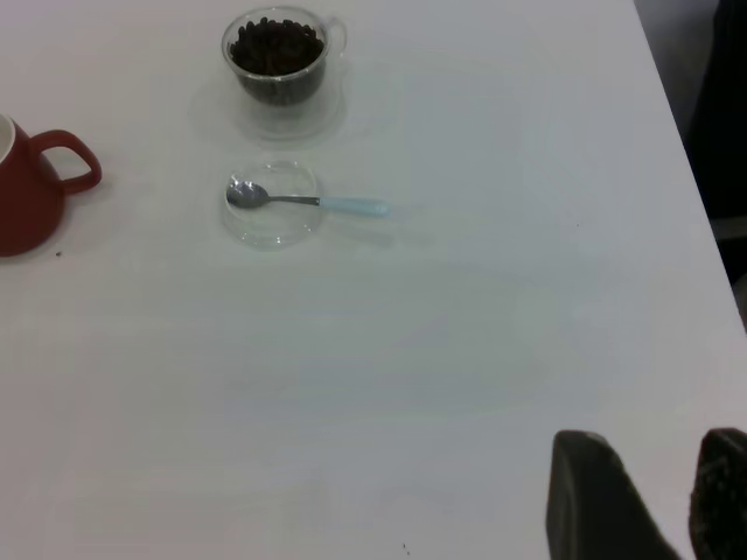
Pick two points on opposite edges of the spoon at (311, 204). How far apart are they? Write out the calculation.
Actual span: about 13.2 cm
Opposite edges: (226, 191), (387, 216)
Span in pixels = sqrt((387 - 226)^2 + (216 - 191)^2) = 163 px
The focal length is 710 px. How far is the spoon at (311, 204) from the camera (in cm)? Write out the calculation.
Depth = focal length * actual span / span in pixels = 710 * 13.2 / 163 = 57.5 cm
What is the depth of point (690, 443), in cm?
47.0
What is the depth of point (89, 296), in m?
0.544
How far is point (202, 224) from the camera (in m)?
0.575
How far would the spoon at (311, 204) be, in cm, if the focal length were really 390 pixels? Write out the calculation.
Depth = focal length * actual span / span in pixels = 390 * 13.2 / 163 = 31.6 cm
